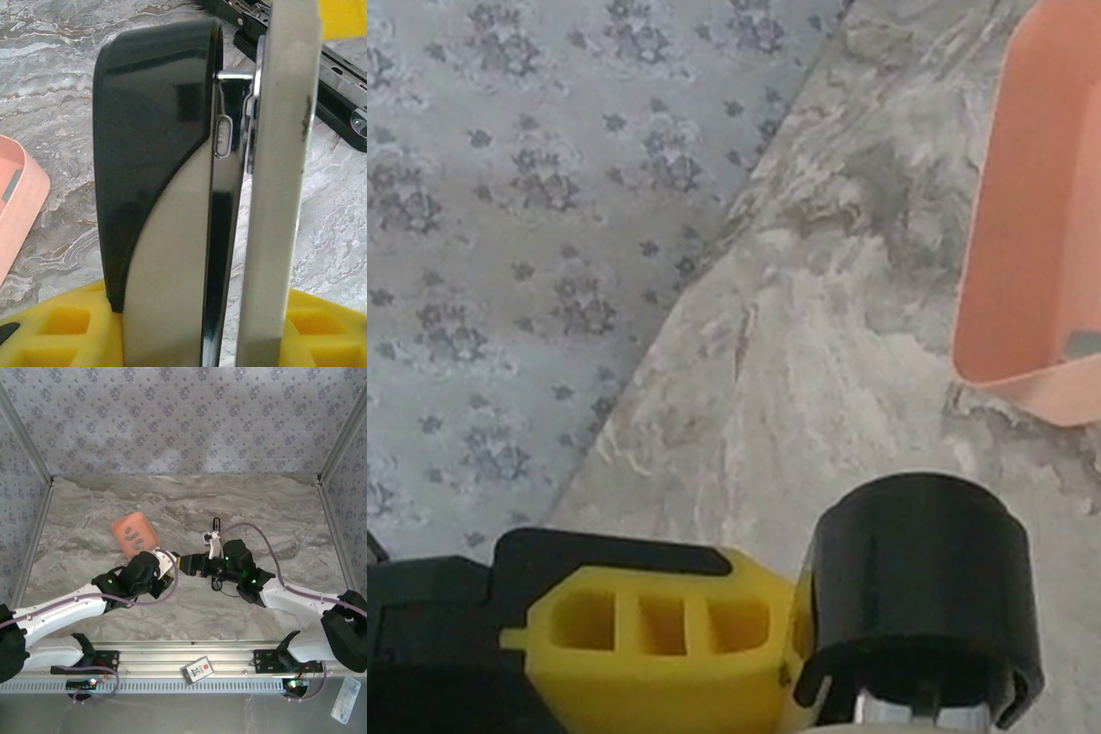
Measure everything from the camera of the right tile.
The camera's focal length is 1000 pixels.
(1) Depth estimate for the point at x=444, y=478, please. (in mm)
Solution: 684 mm.
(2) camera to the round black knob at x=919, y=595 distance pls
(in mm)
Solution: 108 mm.
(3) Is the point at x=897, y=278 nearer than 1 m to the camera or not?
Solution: Yes.
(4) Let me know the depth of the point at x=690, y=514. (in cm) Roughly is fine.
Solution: 50 cm.
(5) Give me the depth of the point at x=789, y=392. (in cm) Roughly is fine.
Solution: 48 cm.
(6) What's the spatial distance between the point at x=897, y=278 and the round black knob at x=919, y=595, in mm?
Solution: 360 mm.
